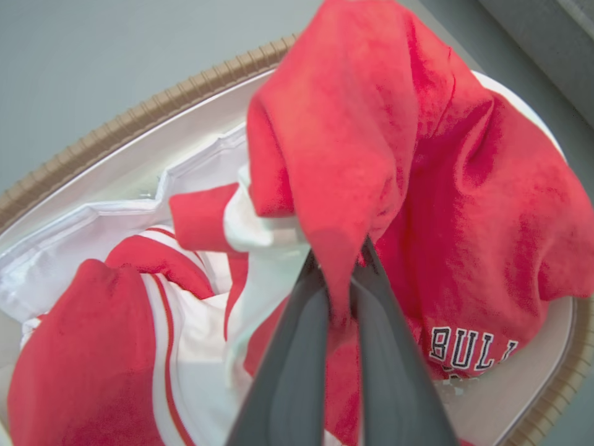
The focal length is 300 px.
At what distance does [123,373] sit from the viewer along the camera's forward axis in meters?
0.15

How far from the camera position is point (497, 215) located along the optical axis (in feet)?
0.40

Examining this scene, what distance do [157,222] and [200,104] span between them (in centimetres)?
8.3

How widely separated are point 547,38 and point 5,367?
455 mm

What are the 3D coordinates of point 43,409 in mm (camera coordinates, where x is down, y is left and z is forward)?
(79, 108, 137)

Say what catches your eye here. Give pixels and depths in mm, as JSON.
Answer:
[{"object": "basket", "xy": [153, 111], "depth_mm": 157}]

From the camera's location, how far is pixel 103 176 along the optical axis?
168mm

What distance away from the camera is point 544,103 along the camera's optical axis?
12.23 inches

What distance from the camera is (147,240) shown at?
0.647 feet

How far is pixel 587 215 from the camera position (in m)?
0.11

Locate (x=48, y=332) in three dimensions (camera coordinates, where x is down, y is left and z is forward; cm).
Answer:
(5.0, 11.3, 14.7)

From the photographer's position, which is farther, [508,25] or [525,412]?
[508,25]

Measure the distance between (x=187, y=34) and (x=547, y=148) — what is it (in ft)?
1.18

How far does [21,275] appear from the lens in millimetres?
163

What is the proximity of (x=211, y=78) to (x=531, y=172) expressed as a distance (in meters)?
0.16

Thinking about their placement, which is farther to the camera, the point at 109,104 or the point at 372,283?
the point at 109,104

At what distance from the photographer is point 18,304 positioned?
0.17 m

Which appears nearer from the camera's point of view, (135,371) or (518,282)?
(518,282)
